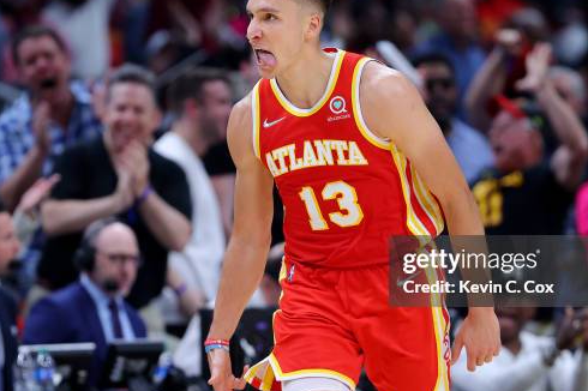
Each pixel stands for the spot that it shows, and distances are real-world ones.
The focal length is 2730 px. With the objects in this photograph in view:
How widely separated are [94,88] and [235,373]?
423 centimetres

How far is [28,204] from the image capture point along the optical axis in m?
16.0

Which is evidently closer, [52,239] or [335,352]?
[335,352]

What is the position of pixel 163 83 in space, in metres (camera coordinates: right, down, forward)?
(-1.04, -0.89, 21.81)

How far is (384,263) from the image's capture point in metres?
10.4

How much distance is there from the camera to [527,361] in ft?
48.6

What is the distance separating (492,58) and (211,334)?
9192 millimetres

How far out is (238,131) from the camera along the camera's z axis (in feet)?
35.0

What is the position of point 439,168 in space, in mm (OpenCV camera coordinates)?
(536, -99, 10048)

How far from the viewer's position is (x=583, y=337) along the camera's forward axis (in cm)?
1455

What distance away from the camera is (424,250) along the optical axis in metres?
10.5

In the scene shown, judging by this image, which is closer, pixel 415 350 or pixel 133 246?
pixel 415 350

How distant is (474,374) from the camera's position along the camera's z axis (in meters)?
14.8

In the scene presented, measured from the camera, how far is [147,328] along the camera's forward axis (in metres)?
16.0

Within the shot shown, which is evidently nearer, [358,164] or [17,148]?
[358,164]

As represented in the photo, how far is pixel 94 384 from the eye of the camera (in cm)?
1400

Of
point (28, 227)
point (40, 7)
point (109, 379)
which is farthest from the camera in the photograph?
point (40, 7)

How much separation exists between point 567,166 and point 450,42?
20.0 ft

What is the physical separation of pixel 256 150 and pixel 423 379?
1092 millimetres

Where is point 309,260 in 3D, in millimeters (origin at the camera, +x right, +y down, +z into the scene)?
(58, 253, 10562)

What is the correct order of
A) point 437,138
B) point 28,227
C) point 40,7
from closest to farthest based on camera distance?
point 437,138, point 28,227, point 40,7

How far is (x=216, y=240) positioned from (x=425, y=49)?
19.6 feet

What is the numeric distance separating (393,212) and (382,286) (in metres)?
0.29
